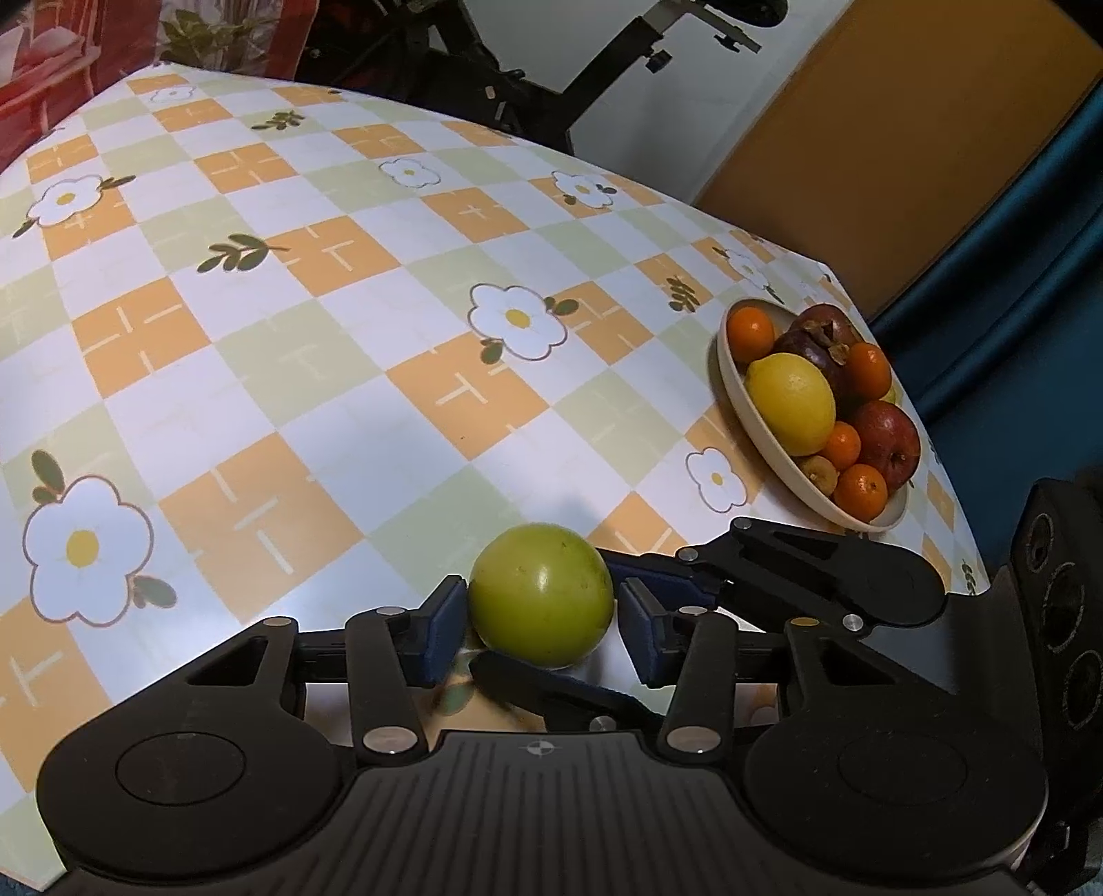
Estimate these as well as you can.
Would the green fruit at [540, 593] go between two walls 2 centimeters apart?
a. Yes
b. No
b. No

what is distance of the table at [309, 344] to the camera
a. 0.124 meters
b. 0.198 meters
b. 0.198 meters

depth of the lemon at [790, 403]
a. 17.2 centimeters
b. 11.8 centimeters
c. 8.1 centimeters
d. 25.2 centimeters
d. 25.2 centimeters

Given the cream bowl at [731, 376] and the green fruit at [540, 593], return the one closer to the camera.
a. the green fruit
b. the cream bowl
a. the green fruit

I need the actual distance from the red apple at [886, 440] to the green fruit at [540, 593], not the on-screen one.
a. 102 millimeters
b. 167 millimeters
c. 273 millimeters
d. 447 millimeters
c. 273 millimeters

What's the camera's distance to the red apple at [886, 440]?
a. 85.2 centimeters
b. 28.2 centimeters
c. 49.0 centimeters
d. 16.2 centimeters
b. 28.2 centimeters

